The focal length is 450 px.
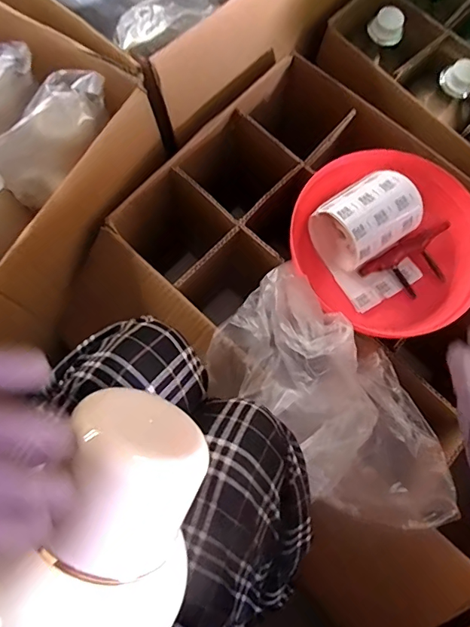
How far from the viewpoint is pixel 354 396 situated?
48.4 cm

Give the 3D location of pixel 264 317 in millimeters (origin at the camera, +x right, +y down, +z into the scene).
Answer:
(34, 5, 517)

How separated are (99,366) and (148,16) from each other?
1.603ft

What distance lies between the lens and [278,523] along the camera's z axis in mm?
345

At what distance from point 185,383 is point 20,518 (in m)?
0.15

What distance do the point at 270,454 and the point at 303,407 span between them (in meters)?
0.18

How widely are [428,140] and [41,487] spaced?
709 millimetres

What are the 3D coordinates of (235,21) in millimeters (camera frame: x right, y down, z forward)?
(0, -384, 597)

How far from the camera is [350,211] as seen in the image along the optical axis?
501 mm

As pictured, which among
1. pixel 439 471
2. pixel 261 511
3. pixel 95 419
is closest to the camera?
pixel 95 419

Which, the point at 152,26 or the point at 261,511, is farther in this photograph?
the point at 152,26

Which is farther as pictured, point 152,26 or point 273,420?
point 152,26

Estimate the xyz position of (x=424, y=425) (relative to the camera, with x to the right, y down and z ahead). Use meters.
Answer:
(0.208, 0.123, 0.498)

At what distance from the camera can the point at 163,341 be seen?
34.3cm

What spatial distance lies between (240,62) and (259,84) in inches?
1.66

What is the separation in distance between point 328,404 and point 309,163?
33.1 centimetres

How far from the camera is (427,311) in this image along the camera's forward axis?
0.56 metres

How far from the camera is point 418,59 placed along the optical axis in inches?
26.34

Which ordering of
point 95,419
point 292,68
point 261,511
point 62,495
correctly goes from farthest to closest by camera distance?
point 292,68, point 261,511, point 95,419, point 62,495

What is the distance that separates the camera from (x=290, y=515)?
1.136 ft

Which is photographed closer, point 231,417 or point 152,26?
point 231,417

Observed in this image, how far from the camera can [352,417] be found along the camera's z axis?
18.84 inches

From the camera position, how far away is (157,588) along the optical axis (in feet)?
0.85
